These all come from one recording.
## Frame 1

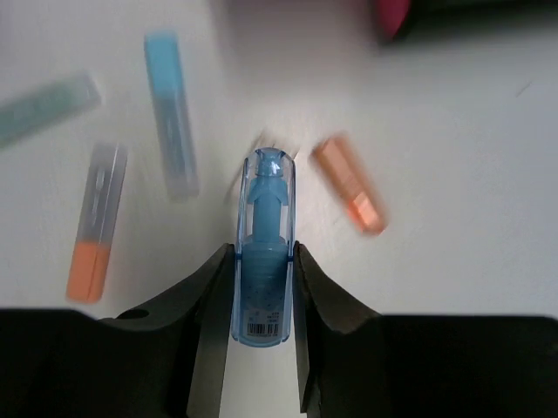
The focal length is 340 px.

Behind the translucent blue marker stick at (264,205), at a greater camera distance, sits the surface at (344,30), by 12.2 cm.
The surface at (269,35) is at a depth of 25.5 cm.
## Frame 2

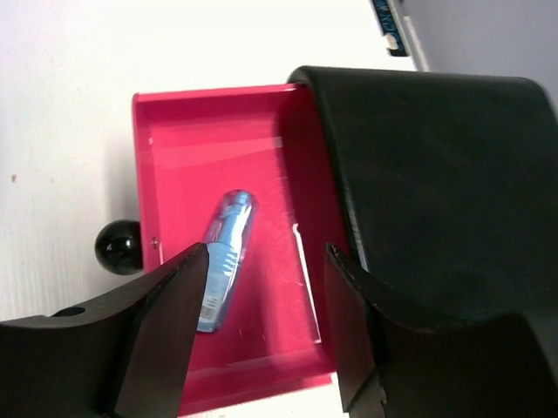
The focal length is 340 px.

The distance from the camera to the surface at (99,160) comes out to 32.5 cm.
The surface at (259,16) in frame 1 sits 25.3 cm from the camera.
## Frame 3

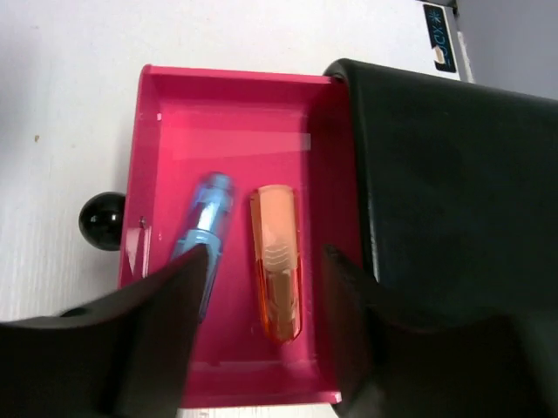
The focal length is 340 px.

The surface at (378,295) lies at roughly 9.0 cm from the camera.
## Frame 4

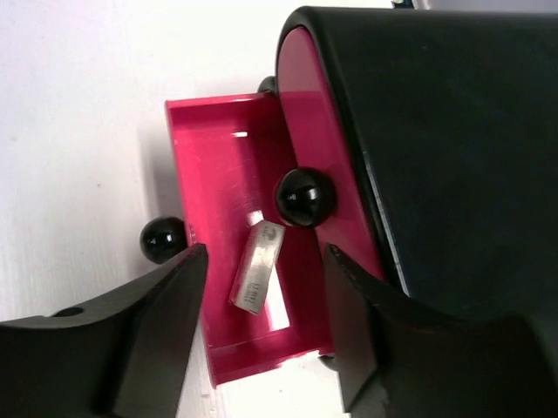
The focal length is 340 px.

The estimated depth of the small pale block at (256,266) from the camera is 19.9 cm.
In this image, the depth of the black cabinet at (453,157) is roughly 15.6 cm.
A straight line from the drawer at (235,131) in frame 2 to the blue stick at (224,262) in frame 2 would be 9.0 cm long.
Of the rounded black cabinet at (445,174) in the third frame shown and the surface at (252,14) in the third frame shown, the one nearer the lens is the rounded black cabinet at (445,174) in the third frame shown.
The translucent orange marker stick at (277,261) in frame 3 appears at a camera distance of 18.2 cm.
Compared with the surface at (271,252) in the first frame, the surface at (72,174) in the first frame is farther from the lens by 11.8 cm.
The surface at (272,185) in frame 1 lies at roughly 14.1 cm from the camera.
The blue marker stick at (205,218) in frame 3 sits 17.2 cm from the camera.
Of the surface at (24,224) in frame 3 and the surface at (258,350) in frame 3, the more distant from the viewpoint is the surface at (24,224) in frame 3.
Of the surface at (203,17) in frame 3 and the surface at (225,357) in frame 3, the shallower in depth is the surface at (225,357) in frame 3.
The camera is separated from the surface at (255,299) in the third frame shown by 18.8 cm.
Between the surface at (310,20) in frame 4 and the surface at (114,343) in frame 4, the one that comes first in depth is the surface at (114,343) in frame 4.
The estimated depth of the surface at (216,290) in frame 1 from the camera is 9.4 cm.
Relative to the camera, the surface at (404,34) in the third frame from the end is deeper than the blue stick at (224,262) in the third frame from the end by 31.1 cm.
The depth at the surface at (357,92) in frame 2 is 20.2 cm.
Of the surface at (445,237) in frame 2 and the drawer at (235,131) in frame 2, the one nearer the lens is the surface at (445,237) in frame 2.
